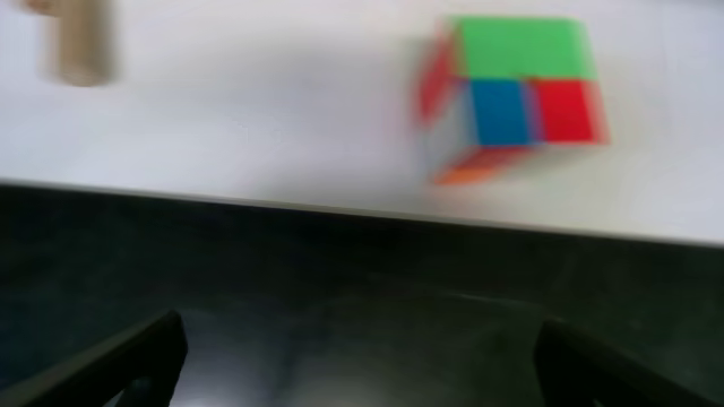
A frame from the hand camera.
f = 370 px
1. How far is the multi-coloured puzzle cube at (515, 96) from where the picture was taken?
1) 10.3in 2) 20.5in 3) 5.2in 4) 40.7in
3
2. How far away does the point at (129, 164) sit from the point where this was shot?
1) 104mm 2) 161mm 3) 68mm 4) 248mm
2
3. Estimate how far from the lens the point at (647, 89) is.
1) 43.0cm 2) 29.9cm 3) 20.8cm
3
